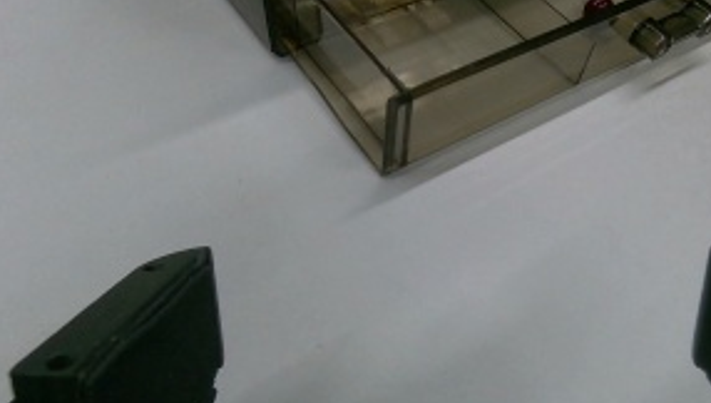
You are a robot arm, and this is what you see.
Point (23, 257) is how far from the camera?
approximately 14.8 centimetres

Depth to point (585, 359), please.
approximately 12.5 centimetres

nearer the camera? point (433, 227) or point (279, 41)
point (433, 227)

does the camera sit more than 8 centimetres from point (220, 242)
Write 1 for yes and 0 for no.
1

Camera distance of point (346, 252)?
approximately 14.7 centimetres

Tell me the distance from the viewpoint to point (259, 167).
approximately 16.5 centimetres

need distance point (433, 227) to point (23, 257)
approximately 10.9 centimetres

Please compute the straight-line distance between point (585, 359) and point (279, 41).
approximately 14.0 centimetres

